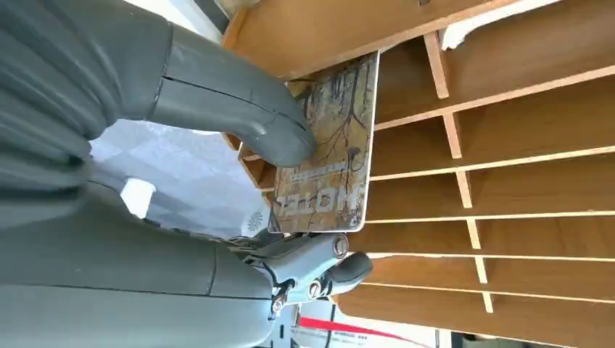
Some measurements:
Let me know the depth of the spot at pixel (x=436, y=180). About 15.4 centimetres from the camera.
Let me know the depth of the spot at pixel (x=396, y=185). About 16.6 centimetres from the camera.
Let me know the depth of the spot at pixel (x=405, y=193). About 16.1 centimetres from the camera.
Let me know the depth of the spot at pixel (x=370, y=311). About 24.5 centimetres from the camera.
